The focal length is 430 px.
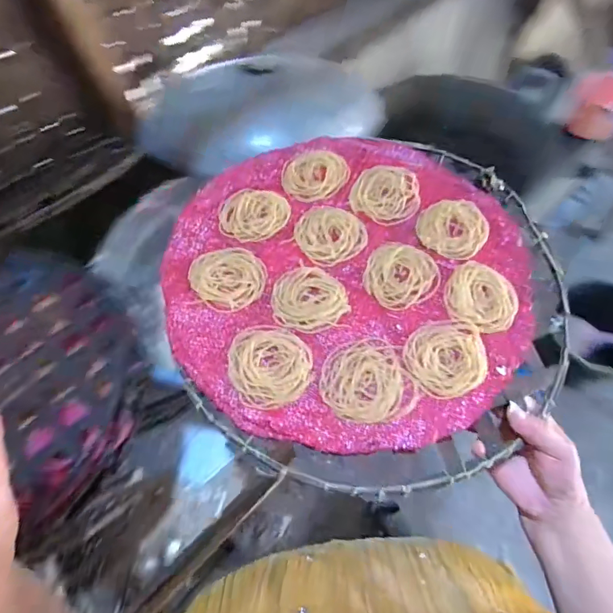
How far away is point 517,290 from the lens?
0.416 metres

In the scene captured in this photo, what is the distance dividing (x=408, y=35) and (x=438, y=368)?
1272 millimetres

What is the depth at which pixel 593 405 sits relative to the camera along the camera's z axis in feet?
5.037

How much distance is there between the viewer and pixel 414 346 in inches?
14.85

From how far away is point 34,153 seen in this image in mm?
855

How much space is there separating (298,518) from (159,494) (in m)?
0.742

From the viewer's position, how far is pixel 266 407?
1.169 feet

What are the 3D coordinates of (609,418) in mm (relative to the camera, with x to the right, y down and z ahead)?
(1056, 390, 1498)

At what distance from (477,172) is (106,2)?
742 mm

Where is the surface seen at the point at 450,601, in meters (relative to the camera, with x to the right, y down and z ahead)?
(0.095, 0.196, 0.285)

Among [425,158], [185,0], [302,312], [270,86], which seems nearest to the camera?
[302,312]

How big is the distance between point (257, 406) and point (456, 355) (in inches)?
7.00

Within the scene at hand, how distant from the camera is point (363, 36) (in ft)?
4.121

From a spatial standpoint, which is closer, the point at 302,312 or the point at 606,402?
the point at 302,312

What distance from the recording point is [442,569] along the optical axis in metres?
0.323

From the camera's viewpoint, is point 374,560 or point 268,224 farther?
point 268,224

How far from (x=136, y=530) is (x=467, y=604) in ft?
1.706

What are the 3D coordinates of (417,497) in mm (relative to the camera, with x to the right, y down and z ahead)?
(317, 547, 1230)

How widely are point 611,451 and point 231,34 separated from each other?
177.1 cm

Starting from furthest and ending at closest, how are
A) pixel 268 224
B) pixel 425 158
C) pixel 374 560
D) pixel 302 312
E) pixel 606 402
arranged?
1. pixel 606 402
2. pixel 425 158
3. pixel 268 224
4. pixel 302 312
5. pixel 374 560

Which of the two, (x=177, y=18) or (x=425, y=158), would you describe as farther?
(x=177, y=18)

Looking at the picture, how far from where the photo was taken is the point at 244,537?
1.191 m

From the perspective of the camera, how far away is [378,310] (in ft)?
1.314
